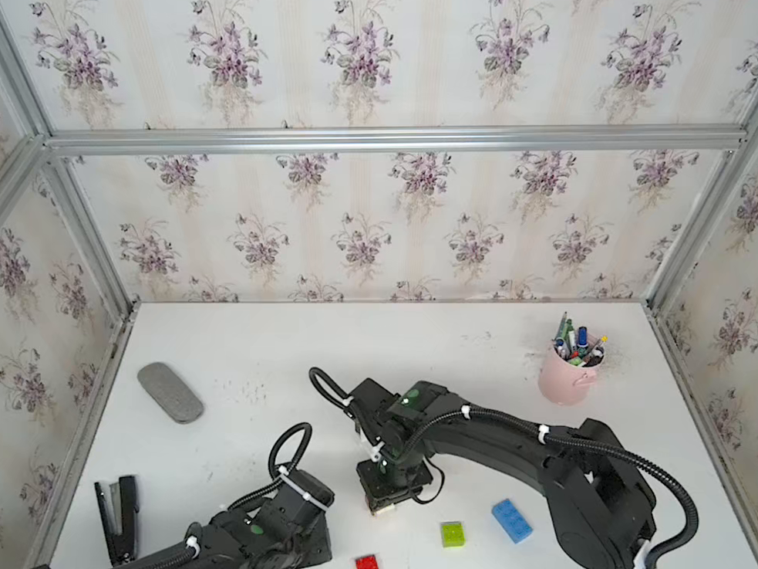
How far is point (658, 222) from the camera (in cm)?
112.6
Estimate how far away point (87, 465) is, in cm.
97.4
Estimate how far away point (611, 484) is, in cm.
56.0
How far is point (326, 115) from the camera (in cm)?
96.0
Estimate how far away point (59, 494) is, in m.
0.99
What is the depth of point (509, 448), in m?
0.58
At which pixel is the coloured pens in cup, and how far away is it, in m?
(572, 343), 1.027 m
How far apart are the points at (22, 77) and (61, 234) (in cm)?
27.5
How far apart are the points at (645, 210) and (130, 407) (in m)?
1.05
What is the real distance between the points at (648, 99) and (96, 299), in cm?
110.2
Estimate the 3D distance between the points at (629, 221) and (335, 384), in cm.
72.5
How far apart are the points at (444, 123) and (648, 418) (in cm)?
66.1
